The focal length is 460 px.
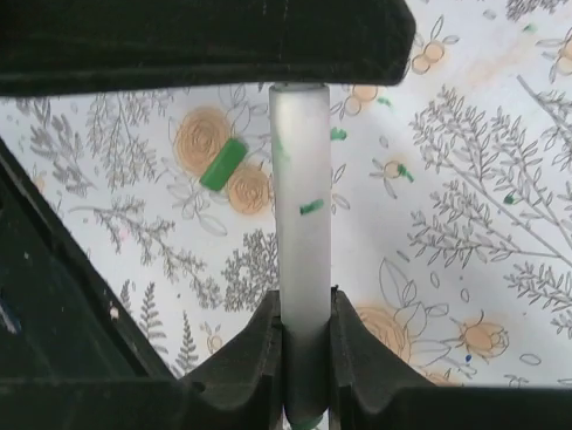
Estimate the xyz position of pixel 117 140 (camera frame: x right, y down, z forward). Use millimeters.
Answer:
(-106, -47, 300)

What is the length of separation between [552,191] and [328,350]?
0.142 m

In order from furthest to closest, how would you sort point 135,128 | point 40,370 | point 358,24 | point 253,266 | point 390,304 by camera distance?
point 40,370
point 135,128
point 253,266
point 390,304
point 358,24

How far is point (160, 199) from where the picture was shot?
0.284 metres

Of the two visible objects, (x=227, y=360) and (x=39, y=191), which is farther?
(x=39, y=191)

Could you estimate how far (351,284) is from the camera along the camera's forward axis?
9.13 inches

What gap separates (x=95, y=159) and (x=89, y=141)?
0.045 ft

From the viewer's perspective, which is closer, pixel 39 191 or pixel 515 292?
pixel 515 292

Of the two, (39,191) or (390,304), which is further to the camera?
(39,191)

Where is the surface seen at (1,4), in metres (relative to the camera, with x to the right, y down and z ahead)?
(-0.039, -0.029, 0.067)

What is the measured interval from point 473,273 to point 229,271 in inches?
5.16

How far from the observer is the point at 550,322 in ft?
0.632

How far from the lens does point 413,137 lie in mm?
221

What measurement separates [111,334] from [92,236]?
6.6 centimetres

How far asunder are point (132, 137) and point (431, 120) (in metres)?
0.181

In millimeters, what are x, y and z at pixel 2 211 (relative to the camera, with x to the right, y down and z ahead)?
(-208, -2, 350)

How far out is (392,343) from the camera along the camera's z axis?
222 mm

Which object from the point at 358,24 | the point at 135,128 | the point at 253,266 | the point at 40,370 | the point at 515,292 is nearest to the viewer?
the point at 358,24

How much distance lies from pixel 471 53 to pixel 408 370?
0.177 metres

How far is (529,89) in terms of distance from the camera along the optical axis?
0.200 meters

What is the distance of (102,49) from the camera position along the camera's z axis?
0.074 metres

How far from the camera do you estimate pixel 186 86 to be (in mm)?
80

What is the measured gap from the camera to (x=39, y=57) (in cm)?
6.9
